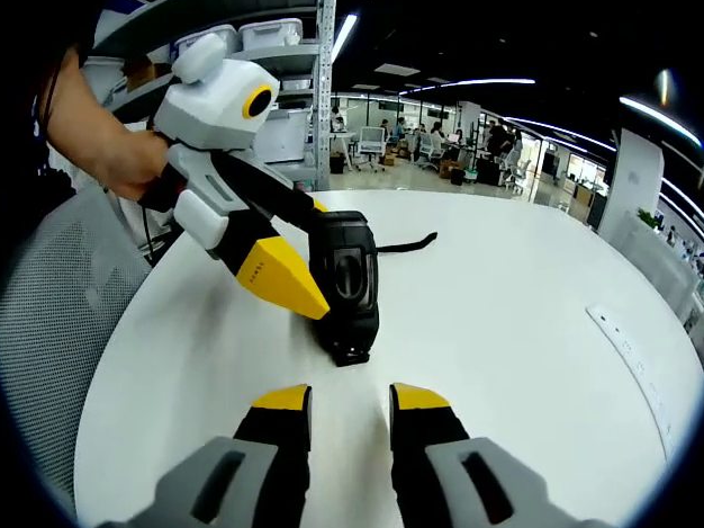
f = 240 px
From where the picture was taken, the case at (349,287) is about 145 mm away.
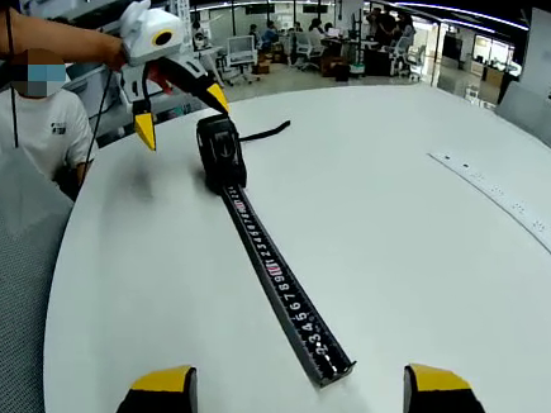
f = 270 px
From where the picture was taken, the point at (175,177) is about 377 mm away.
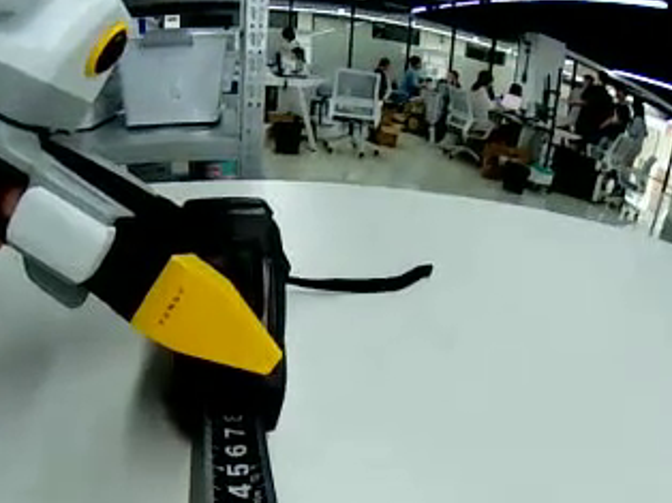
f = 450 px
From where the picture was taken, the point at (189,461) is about 161 mm away.
